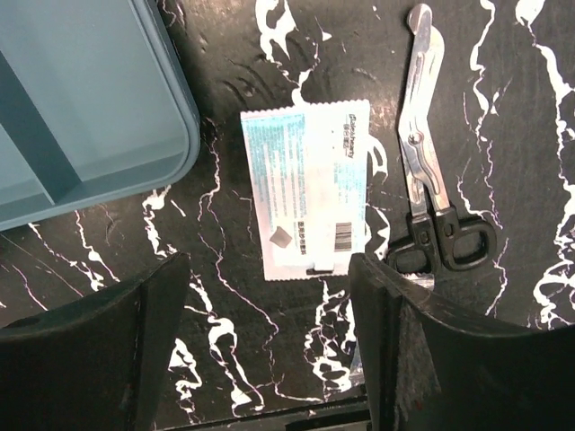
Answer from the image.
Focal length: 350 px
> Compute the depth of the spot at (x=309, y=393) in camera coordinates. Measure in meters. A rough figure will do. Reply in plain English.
The spot at (x=309, y=393) appears at a camera distance of 0.27 m.
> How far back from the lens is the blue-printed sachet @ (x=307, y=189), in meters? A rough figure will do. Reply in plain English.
The depth of the blue-printed sachet @ (x=307, y=189) is 0.18 m.
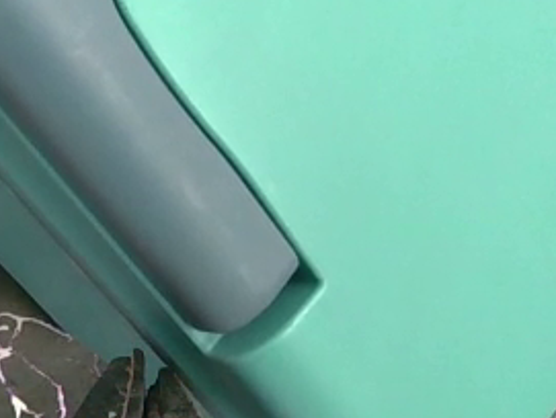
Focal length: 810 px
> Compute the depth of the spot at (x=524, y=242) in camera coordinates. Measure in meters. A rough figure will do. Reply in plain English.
The spot at (x=524, y=242) appears at a camera distance of 0.15 m.
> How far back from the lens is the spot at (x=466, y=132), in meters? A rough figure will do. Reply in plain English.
The depth of the spot at (x=466, y=132) is 0.14 m.
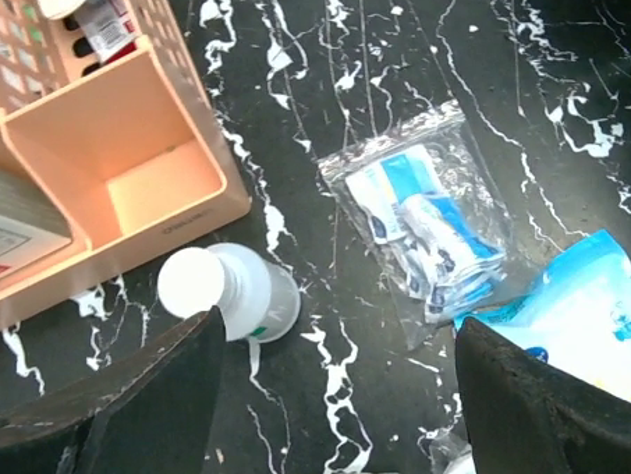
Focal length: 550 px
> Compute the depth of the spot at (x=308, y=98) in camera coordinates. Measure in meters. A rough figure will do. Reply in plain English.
The spot at (x=308, y=98) appears at a camera distance of 0.34 m.
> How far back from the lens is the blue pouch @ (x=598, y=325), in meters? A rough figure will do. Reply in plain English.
The depth of the blue pouch @ (x=598, y=325) is 0.25 m.
